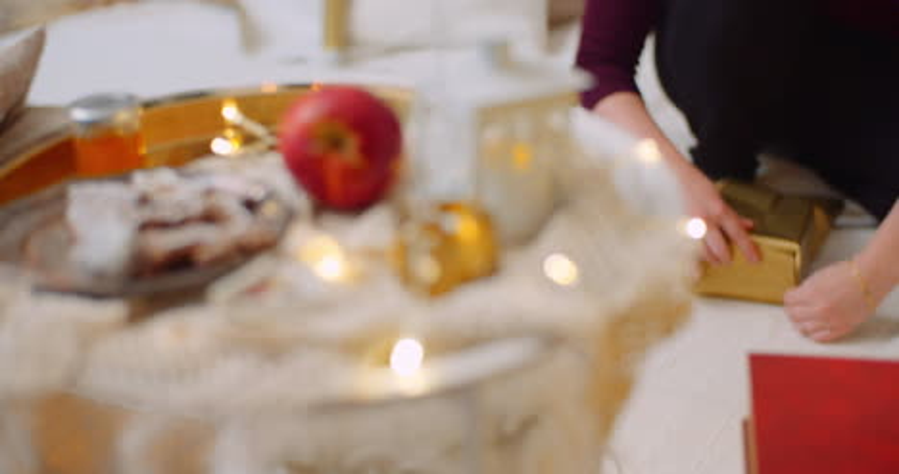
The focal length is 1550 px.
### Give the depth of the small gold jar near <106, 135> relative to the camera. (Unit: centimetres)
121.6 centimeters.

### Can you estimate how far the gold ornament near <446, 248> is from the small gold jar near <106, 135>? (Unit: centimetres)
33.3 centimeters.

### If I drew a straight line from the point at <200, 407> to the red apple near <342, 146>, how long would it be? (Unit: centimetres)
22.4 centimeters.

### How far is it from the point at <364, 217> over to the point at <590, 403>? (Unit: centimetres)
20.9 centimeters.

